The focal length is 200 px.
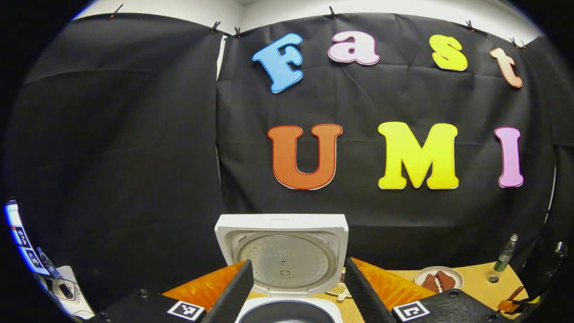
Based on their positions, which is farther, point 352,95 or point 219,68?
point 219,68

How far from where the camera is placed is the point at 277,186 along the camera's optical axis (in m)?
0.823

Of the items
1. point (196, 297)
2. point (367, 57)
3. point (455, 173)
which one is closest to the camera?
point (196, 297)

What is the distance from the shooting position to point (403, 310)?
5.2 cm

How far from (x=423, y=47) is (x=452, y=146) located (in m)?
0.496

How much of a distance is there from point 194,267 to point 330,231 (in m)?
0.736

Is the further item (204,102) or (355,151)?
(204,102)

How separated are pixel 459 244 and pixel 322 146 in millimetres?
749

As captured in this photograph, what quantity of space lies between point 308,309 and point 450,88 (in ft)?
3.097

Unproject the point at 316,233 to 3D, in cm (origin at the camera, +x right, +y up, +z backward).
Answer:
(4.3, -12.6, -28.6)

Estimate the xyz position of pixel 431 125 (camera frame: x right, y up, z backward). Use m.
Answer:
(0.534, 0.169, -0.593)

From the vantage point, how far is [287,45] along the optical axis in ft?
2.581

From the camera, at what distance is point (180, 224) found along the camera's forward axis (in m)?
0.678

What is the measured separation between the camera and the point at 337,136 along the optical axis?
2.421ft

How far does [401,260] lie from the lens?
24.02 inches

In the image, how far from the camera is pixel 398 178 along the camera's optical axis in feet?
2.125

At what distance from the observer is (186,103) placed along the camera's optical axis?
73.5 centimetres

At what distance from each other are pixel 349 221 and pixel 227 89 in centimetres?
85.6

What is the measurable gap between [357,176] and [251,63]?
2.520 feet

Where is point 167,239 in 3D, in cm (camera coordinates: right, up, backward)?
(-47.7, -32.7, -62.0)

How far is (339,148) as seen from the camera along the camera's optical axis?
28.96 inches

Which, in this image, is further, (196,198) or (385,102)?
(196,198)

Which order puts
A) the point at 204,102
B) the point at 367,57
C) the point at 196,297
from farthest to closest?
the point at 204,102
the point at 367,57
the point at 196,297
